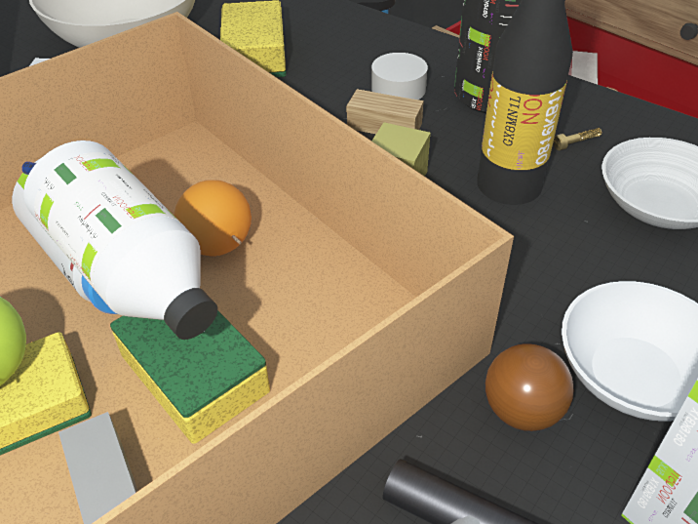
Let me know the depth of the bowl at (669, 182). No need to be exact. Reply in plain English. From where the picture was taken, the bowl at (669, 182) is about 0.67 metres away.
Which is farther away in this picture, the bolt at (565, 141) or the ball at (529, 387)? Reply in plain English. Depth comparison of the bolt at (565, 141) and the ball at (529, 387): the farther is the bolt.
Depth reading at the sponge at (194, 371)? No need to be exact. Reply in plain English. The estimated depth of the sponge at (194, 371) from the camera is 0.48 metres.
Ranking pixel (490, 234) and pixel (460, 139) by distance from the camera, which comes out farther? Reply in plain English. Ranking pixel (490, 234) and pixel (460, 139) by depth, the farther comes out as pixel (460, 139).
depth from camera for pixel (33, 314)
No need to be exact. Reply in plain English. The estimated depth of pixel (33, 314) from the camera is 0.57 metres.
